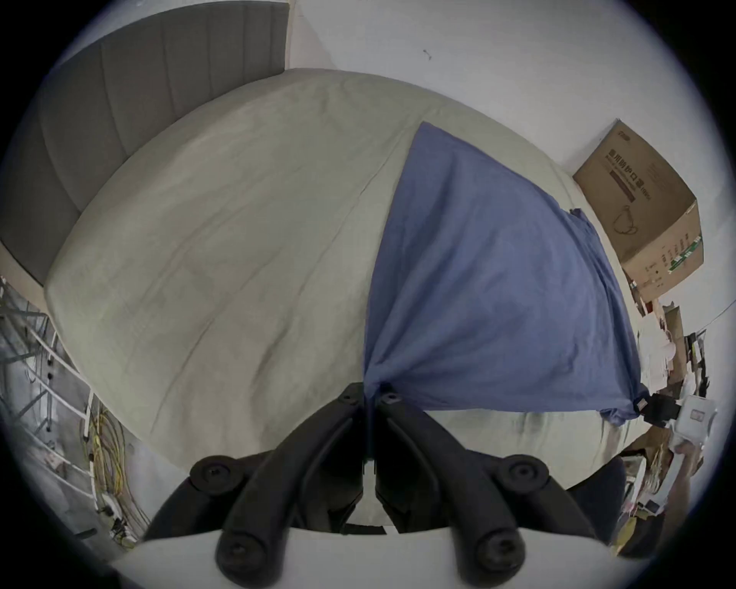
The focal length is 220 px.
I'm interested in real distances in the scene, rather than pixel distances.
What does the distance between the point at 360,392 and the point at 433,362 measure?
78 mm

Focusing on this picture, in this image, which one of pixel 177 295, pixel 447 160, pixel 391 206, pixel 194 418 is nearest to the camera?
pixel 194 418

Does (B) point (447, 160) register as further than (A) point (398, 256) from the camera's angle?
Yes

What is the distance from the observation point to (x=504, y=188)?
28.6cm

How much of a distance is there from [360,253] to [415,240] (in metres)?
0.057

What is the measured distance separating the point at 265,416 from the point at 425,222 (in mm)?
222

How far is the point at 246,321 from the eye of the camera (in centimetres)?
14.1

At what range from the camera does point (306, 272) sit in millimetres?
167

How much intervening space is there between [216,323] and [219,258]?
0.058m

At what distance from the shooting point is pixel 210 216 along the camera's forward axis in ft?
0.561

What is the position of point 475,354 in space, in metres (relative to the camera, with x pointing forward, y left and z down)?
(0.161, -0.088, 0.048)

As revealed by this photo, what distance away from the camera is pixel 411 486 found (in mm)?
59

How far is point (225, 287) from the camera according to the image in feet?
0.482

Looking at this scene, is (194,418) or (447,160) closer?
(194,418)

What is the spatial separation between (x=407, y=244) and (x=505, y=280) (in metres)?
0.112

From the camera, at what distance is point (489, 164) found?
1.053 feet

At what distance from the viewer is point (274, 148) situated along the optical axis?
232mm

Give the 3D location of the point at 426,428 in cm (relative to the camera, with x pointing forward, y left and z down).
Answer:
(6.7, -2.1, 4.8)

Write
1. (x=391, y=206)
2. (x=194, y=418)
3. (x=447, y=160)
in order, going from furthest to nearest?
(x=447, y=160), (x=391, y=206), (x=194, y=418)

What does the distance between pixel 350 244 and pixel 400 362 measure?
0.106 metres

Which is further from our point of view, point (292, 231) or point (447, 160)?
point (447, 160)

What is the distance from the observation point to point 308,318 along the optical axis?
5.99 inches

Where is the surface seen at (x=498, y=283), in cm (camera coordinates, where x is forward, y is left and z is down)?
(19.7, -13.2, -1.3)
